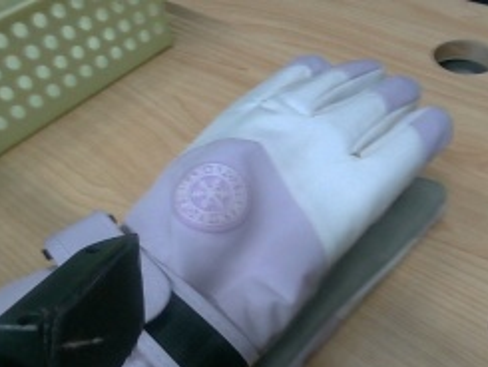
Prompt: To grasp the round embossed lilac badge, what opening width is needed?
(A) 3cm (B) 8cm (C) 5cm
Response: A

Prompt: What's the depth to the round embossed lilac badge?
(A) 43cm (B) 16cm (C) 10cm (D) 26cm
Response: B

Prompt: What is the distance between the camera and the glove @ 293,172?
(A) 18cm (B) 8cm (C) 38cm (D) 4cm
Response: A

